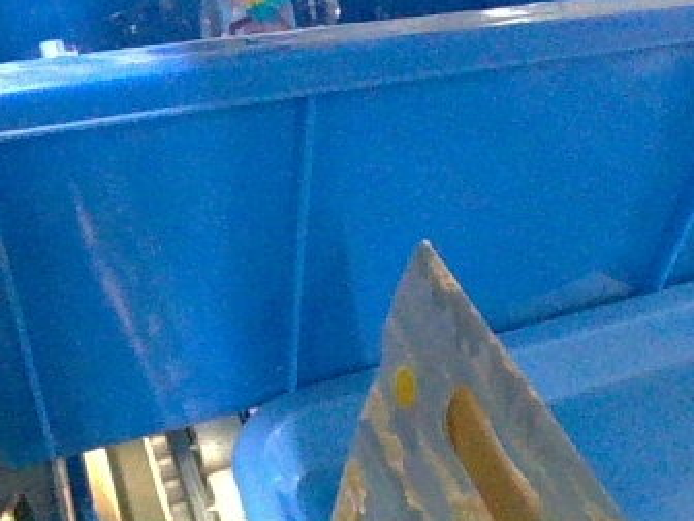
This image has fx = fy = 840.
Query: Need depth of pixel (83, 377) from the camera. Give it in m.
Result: 0.295 m.
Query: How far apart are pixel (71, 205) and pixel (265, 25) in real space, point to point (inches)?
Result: About 12.7 in.
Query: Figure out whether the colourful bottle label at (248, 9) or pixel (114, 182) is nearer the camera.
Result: It looks like pixel (114, 182) is nearer.
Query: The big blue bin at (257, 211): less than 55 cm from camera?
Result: yes
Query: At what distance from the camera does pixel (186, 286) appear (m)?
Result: Roughly 0.287 m.
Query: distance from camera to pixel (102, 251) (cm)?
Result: 26.4 cm or so.
